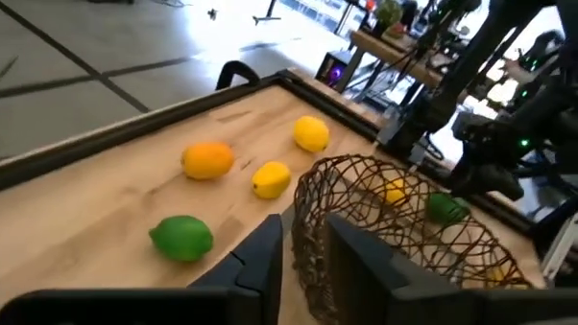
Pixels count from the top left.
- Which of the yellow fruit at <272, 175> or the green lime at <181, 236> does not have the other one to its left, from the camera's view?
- The green lime.
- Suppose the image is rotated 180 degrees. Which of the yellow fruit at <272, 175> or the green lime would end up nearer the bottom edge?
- The yellow fruit.
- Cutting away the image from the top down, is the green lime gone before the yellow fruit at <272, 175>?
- No.
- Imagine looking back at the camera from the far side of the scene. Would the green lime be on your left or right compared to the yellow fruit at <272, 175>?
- Right.
